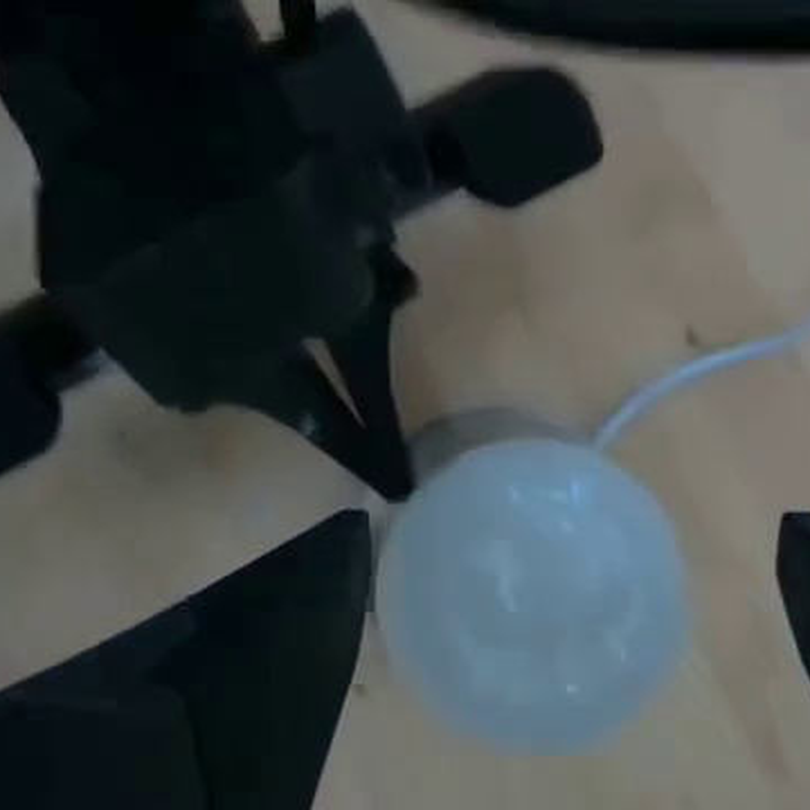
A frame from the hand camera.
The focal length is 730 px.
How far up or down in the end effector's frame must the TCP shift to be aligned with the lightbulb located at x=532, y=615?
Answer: 27 millimeters down
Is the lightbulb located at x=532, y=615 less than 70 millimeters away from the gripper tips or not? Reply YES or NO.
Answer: YES
